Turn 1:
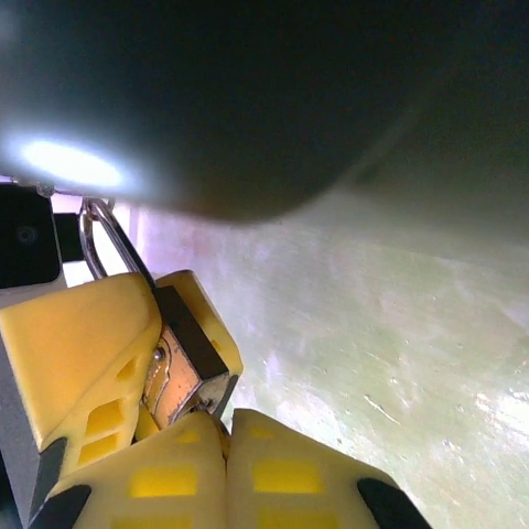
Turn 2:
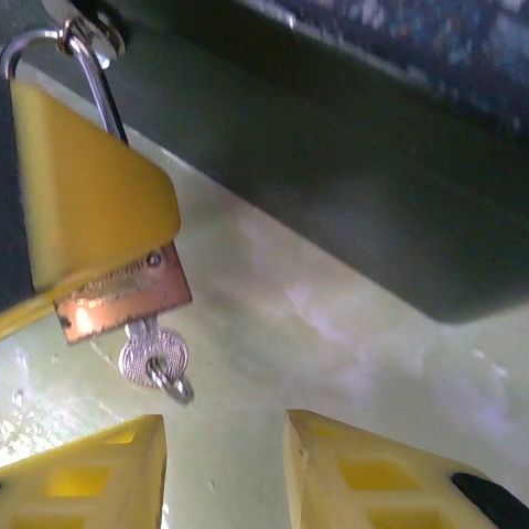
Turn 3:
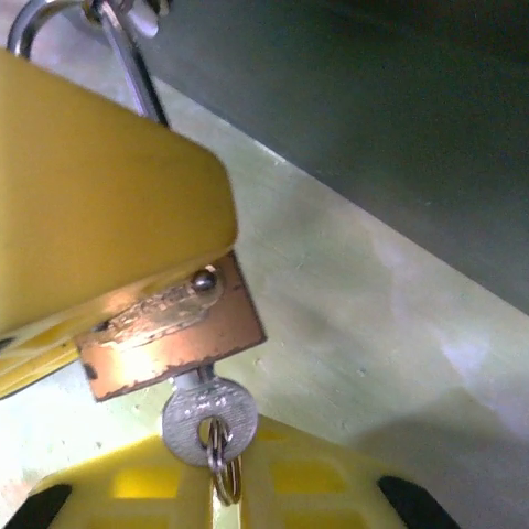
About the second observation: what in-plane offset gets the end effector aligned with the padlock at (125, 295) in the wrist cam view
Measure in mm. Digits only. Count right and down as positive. -22, -27
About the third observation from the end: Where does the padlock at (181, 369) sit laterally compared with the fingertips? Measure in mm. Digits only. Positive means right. -9
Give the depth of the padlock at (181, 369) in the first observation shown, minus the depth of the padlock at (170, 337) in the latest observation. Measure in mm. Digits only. 26
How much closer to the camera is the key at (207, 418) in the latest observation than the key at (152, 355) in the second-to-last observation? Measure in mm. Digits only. 31
